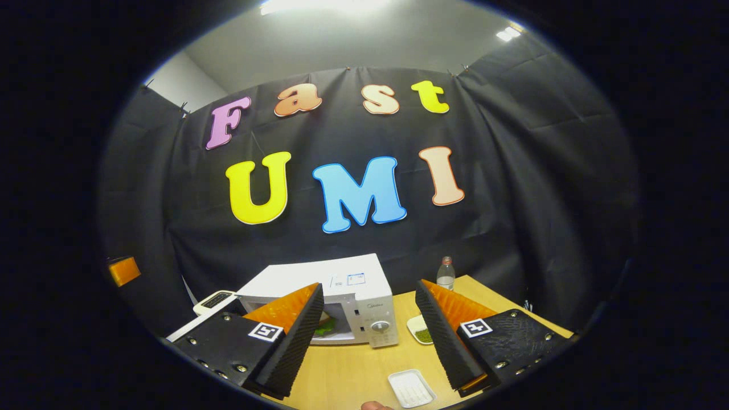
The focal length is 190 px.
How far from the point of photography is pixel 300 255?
2.218ft

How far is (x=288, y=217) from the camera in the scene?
66.9 centimetres

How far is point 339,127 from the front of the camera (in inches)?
27.30

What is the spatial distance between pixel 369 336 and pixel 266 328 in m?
0.418

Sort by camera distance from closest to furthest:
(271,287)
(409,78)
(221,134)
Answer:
(271,287) → (221,134) → (409,78)

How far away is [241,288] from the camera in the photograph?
379 millimetres

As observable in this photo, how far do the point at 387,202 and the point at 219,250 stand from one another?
2.638ft

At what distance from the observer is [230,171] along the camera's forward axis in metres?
0.611

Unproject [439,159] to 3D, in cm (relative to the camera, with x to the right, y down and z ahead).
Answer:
(33.6, -25.4, 75.3)

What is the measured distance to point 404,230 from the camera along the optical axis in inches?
28.90

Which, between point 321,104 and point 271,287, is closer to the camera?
point 271,287

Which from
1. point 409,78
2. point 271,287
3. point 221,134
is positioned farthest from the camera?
point 409,78

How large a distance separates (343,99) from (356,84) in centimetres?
14.8

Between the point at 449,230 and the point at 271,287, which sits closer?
the point at 271,287

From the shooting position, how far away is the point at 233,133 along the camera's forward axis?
0.613m

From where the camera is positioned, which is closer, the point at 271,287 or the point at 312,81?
the point at 271,287

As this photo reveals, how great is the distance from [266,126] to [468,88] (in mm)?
1124

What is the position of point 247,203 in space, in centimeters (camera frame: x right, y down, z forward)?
(-47.8, -2.5, 62.4)

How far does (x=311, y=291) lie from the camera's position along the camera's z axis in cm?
12.8

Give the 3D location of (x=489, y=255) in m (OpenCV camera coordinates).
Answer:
(0.636, 0.271, 0.751)

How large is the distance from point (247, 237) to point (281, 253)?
0.171m

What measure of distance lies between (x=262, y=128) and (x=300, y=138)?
20.7 centimetres

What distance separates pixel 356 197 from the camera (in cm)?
71.2
